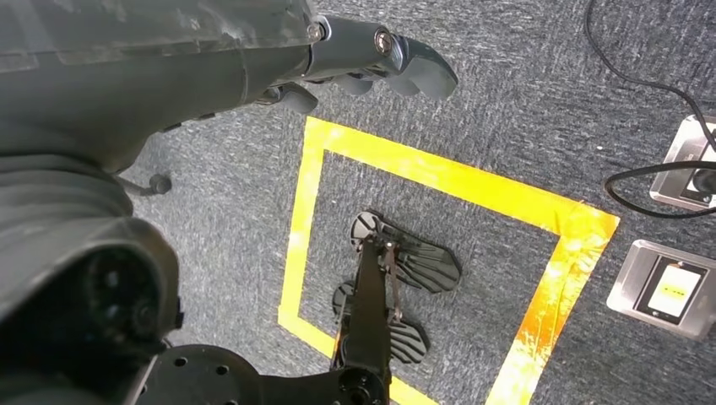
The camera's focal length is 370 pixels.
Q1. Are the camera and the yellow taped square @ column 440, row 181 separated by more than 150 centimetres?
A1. No.

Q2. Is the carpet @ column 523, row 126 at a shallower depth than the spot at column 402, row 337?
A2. Yes.

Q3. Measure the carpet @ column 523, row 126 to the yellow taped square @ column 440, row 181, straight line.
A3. It's about 16.0 centimetres.

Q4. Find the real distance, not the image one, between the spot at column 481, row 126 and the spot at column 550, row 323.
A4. Close to 34.8 centimetres.

